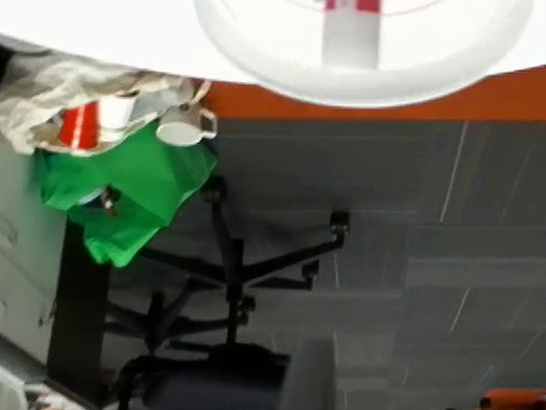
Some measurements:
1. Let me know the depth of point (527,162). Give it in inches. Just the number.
83.3
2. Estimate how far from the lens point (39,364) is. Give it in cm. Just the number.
196.6
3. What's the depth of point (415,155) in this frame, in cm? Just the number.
210.8
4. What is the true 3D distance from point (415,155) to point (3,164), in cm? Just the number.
97.8
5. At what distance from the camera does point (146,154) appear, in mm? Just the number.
1887
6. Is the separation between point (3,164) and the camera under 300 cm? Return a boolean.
True
